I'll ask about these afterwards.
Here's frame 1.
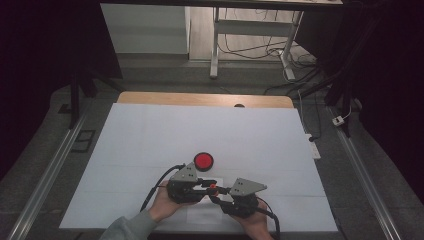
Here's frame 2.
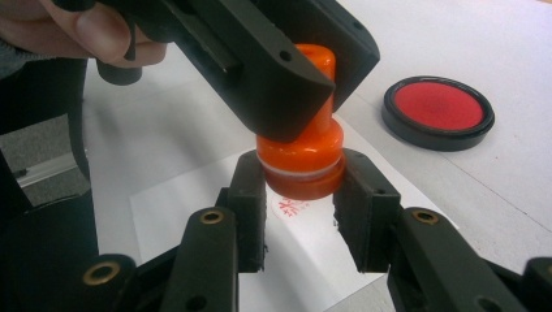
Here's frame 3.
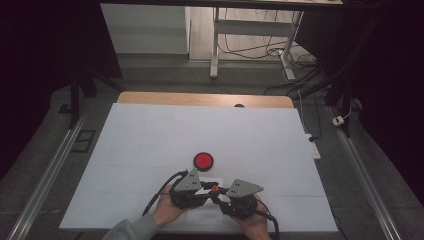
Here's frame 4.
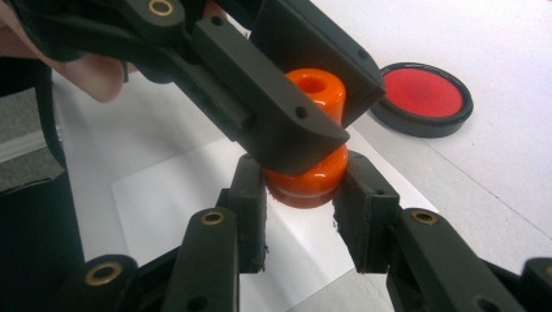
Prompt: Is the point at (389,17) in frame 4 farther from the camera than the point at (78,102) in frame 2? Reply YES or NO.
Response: YES

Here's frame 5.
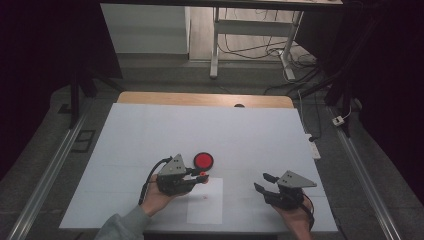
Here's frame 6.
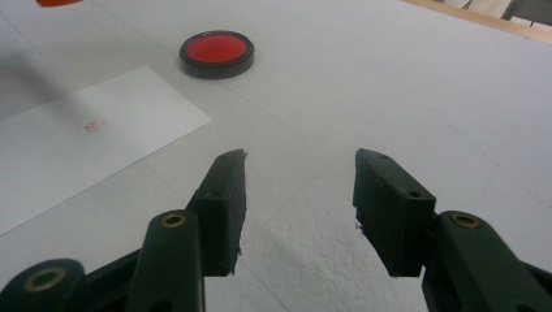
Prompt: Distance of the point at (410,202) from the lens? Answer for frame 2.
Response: ~15.4 cm

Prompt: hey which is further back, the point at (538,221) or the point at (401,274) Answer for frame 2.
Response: the point at (538,221)

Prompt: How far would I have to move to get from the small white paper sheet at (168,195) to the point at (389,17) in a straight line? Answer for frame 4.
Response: ~27.8 cm

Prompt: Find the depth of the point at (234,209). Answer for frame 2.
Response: ~7.2 cm

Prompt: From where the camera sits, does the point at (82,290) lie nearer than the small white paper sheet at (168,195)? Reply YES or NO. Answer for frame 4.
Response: YES

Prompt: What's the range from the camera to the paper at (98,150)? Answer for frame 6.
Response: ~19.1 cm

